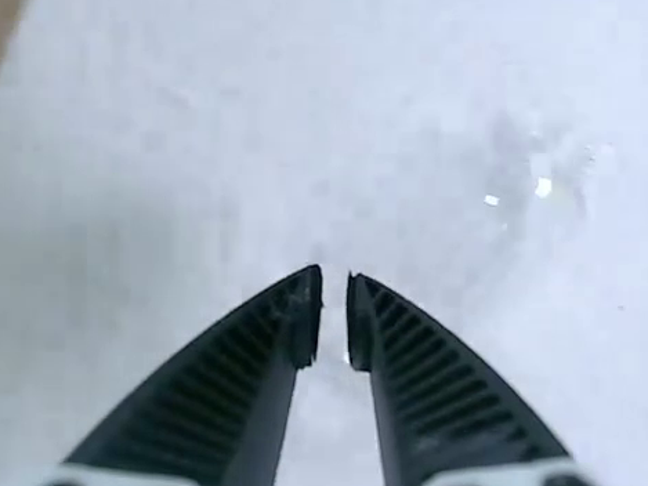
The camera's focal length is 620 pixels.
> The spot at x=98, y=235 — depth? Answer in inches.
8.4 in
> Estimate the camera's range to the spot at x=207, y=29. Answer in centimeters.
23.6 cm
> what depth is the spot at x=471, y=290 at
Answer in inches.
8.8 in
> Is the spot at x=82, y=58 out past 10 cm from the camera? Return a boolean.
true
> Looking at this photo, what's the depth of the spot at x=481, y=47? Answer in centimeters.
24.9 cm
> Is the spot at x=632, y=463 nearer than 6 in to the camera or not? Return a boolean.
false
